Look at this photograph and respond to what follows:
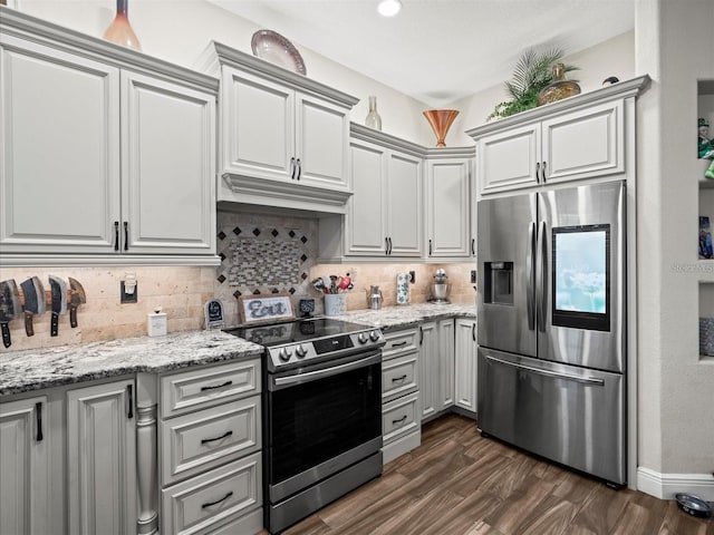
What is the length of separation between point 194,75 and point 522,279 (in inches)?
95.5

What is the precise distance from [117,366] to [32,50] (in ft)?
4.58

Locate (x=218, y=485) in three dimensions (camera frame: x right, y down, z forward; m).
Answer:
(-0.67, 1.06, 1.83)

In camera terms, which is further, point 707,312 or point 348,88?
point 348,88

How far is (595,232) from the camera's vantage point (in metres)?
2.34

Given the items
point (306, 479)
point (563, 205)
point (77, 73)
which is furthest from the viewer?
point (563, 205)

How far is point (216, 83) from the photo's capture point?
2.13 meters

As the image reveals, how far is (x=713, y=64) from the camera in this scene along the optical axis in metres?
2.18

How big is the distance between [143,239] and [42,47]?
0.90 meters

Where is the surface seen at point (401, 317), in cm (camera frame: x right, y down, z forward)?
(35, 39, 299)

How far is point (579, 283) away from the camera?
2.40 metres

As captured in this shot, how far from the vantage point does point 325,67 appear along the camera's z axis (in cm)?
323

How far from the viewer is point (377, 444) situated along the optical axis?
2.46 metres

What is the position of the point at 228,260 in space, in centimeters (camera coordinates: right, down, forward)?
(-88, -5, 256)

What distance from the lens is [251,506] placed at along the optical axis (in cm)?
194

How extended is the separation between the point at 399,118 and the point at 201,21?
203 centimetres

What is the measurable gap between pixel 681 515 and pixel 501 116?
2.83 meters

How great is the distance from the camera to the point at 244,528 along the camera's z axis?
6.28 ft

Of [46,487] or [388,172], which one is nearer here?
[46,487]

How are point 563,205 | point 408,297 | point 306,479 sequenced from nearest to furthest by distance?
1. point 306,479
2. point 563,205
3. point 408,297

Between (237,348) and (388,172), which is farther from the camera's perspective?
(388,172)

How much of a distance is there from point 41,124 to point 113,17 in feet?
3.24

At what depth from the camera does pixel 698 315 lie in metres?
2.29
